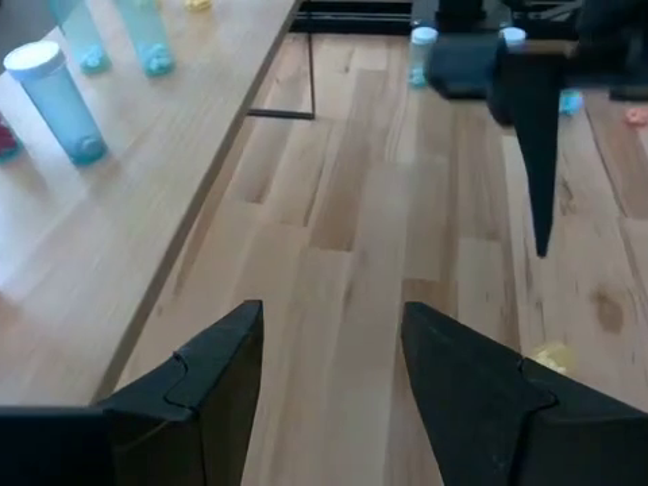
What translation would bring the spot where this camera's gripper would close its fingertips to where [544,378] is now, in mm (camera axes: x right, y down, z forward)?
(30, 1, -40)

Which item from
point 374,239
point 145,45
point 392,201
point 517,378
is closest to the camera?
point 517,378

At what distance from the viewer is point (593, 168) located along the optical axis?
42.7 centimetres

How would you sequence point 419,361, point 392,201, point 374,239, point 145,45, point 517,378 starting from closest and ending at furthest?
1. point 517,378
2. point 419,361
3. point 145,45
4. point 374,239
5. point 392,201

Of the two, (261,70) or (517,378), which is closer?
(517,378)

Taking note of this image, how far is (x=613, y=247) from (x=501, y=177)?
0.363 feet

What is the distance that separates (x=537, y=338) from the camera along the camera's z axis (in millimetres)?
323

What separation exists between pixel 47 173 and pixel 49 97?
1.85 inches

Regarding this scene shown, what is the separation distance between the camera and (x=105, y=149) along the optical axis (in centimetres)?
24.8

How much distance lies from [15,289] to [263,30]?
0.807 feet

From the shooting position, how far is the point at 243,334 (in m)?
0.083

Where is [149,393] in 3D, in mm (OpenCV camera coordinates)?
(-25, 21, 60)

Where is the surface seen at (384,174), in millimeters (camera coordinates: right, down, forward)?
(58, -67, 433)

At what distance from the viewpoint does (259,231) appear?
39.5cm

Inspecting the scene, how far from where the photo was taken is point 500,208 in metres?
0.400

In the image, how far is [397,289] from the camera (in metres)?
0.352

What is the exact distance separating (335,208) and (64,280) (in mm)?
257

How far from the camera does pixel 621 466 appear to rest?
0.154 feet

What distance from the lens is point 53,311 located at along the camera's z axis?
18.2 centimetres

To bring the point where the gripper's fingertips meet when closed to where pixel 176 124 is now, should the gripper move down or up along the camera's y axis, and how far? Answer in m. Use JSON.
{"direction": "up", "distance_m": 0.091}

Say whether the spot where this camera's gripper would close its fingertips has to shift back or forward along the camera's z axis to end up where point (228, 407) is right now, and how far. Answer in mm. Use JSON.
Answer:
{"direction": "back", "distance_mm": 41}

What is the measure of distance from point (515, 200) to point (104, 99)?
0.346 m

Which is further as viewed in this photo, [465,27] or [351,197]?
[465,27]

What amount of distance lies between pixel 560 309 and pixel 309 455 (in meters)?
0.214

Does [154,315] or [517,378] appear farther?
[154,315]

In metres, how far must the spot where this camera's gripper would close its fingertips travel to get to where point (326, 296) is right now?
0.242

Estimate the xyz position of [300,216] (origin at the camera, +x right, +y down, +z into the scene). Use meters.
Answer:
(-0.022, -0.024, 0.403)
